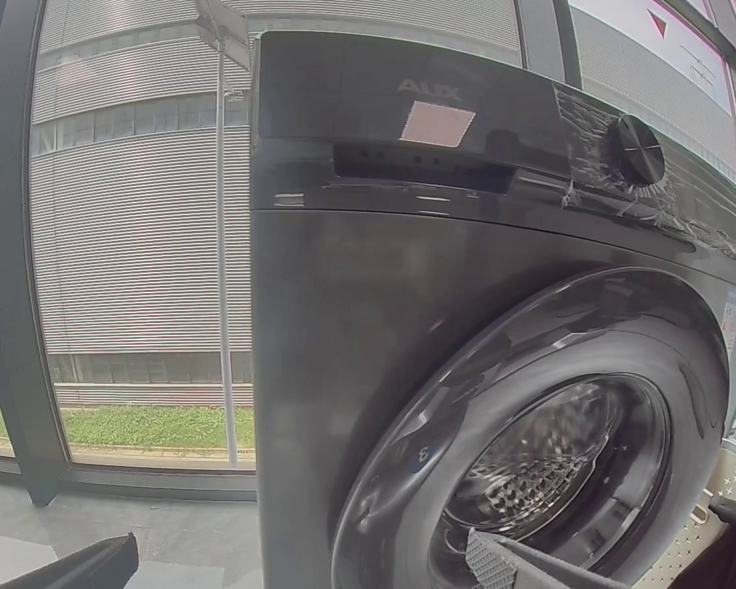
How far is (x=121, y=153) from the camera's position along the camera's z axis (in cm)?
72.2

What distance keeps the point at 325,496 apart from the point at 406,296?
160 millimetres

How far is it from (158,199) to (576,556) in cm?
106.9

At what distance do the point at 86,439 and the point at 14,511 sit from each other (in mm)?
335

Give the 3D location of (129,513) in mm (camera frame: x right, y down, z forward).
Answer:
(-645, 593, 667)

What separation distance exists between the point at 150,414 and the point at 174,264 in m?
0.45

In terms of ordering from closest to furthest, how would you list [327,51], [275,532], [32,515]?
[327,51] < [275,532] < [32,515]

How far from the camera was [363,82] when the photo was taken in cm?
20.3

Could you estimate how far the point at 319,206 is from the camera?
0.680ft

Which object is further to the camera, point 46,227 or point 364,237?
point 46,227

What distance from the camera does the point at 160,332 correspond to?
0.79 m

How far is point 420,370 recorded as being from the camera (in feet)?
0.78

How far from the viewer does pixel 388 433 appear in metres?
0.21

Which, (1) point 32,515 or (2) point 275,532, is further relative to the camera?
(1) point 32,515

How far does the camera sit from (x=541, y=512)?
0.39 meters

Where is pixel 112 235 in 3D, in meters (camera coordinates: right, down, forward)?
(-0.642, -0.181, 0.738)

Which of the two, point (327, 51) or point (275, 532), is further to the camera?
point (275, 532)

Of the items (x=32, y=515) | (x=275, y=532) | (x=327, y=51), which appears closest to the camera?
(x=327, y=51)

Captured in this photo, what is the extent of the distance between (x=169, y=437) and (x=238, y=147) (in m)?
0.83

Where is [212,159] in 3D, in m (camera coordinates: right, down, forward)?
(-0.365, -0.347, 0.782)

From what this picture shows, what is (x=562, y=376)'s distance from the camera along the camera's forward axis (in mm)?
246

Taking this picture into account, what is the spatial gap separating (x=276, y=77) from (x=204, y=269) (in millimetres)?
711

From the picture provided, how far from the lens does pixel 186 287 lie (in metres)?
0.80
